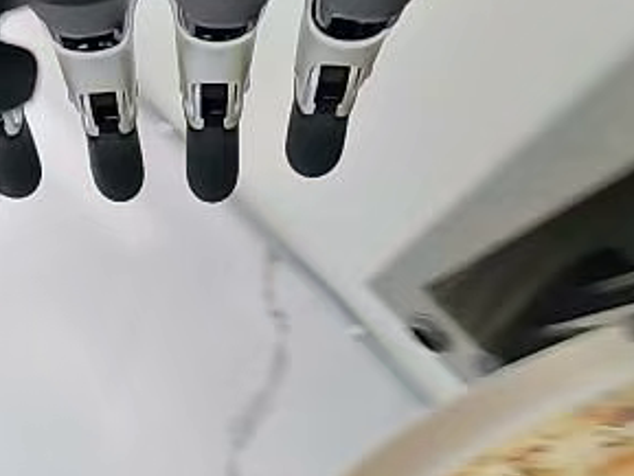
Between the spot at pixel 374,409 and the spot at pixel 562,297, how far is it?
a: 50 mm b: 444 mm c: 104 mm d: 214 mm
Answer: d: 214 mm
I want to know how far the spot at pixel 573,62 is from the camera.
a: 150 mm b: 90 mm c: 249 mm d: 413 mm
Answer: c: 249 mm
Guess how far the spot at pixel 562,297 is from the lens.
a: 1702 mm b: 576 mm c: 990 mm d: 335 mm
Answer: d: 335 mm
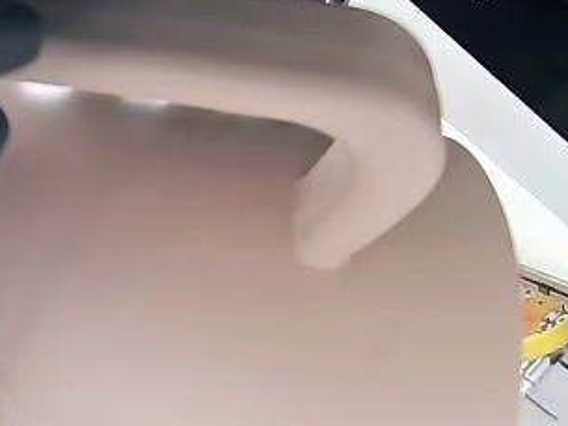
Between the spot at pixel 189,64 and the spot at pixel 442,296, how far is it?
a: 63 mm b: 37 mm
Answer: a: 63 mm
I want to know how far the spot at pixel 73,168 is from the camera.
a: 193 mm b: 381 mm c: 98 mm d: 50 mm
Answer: c: 98 mm
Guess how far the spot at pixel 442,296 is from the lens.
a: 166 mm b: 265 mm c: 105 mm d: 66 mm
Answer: c: 105 mm
